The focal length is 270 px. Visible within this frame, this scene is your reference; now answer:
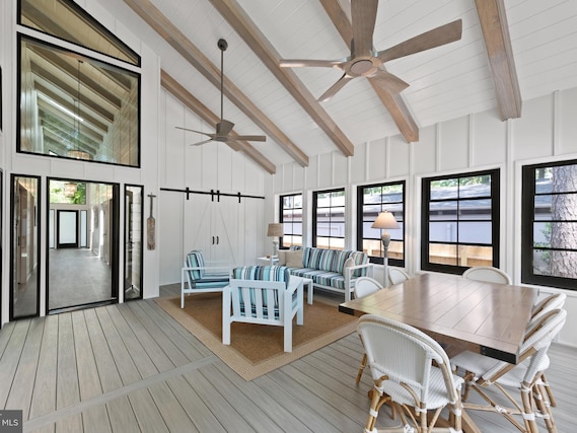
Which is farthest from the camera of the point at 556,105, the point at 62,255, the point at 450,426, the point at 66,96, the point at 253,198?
the point at 62,255

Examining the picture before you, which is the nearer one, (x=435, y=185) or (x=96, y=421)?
(x=96, y=421)

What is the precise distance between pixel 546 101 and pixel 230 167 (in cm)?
599

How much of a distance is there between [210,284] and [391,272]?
2775 millimetres

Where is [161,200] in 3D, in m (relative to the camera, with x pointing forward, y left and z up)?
(5.85, 2.86, 0.37)

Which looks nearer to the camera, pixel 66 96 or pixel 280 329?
pixel 280 329

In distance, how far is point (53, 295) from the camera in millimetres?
4669

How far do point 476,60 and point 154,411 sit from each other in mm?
4975

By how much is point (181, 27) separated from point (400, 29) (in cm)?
340

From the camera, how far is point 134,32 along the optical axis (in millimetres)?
4676

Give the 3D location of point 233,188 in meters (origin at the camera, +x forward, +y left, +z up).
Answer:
(7.15, 1.50, 0.77)

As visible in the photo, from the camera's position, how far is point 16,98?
3535 mm

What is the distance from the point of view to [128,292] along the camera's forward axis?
4.61 m

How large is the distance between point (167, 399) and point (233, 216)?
5.32m

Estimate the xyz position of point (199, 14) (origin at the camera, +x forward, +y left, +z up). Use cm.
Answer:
(401, 138, 309)

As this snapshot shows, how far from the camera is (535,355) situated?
64.1 inches

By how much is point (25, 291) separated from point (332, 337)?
4.46 metres

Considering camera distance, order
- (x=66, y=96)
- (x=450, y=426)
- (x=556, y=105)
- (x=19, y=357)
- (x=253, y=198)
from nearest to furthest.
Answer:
(x=450, y=426), (x=19, y=357), (x=556, y=105), (x=66, y=96), (x=253, y=198)

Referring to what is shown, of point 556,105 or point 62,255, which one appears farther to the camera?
point 62,255

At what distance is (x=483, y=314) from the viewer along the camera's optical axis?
6.59ft

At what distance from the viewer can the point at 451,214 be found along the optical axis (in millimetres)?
4447

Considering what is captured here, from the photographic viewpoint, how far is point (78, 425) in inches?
70.1

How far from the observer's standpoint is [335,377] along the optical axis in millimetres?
2493
